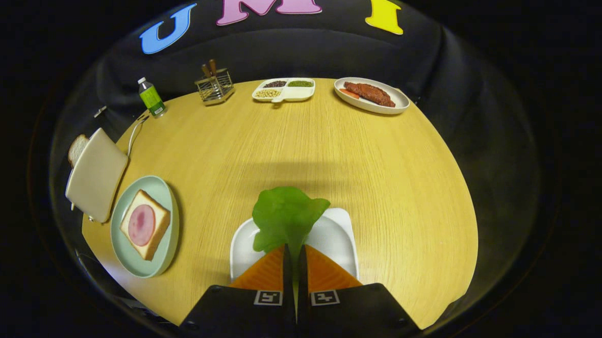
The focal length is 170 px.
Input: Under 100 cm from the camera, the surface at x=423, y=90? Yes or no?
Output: yes
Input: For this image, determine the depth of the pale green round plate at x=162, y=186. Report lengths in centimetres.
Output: 21.5
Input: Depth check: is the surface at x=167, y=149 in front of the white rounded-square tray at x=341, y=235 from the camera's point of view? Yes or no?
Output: no
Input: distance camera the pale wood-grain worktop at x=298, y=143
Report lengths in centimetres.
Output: 29.4
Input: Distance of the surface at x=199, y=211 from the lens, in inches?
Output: 8.2
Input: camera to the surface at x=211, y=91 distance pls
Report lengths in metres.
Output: 0.389
